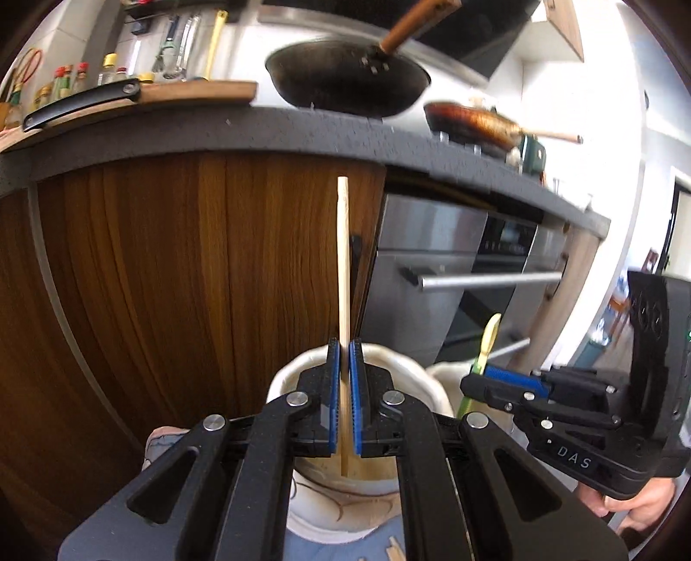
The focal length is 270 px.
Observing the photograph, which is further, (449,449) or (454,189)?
(454,189)

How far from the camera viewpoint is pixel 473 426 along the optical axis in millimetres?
61

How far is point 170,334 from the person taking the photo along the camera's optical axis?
303 mm

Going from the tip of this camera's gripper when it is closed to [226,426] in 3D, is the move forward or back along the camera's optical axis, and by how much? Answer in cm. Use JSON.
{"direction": "back", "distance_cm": 6.7}

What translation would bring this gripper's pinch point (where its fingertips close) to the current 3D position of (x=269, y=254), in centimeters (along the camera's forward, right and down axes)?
(17.2, -8.5, -6.8)

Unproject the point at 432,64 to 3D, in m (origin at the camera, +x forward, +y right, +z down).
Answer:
(0.690, 0.332, -0.810)

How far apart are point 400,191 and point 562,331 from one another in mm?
1103

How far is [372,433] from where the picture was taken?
0.068m

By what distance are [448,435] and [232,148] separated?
0.261 m

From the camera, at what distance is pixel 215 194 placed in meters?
0.248

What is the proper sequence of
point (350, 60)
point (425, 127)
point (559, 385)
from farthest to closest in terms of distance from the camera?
point (425, 127)
point (350, 60)
point (559, 385)

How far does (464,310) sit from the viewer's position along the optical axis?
1.588ft

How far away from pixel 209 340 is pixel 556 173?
4.456 ft

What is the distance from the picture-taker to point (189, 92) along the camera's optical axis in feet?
0.475

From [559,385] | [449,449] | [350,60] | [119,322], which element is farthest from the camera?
[350,60]

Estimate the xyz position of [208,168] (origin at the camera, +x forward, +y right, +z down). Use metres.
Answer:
(0.232, -0.138, -0.118)

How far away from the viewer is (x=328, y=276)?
344 mm

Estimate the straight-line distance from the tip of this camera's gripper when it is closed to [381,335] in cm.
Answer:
31.4

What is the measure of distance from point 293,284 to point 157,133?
0.239 m

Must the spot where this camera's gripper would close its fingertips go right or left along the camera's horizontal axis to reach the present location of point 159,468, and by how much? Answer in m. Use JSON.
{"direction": "left", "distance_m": 0.048}

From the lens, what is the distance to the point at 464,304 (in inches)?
18.68

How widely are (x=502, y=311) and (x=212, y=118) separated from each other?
0.652 m

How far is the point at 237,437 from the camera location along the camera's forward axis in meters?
0.065

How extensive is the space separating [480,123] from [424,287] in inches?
20.29

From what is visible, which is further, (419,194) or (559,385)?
(419,194)

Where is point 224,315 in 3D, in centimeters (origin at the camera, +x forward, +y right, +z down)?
(31.9, -15.2, 4.2)
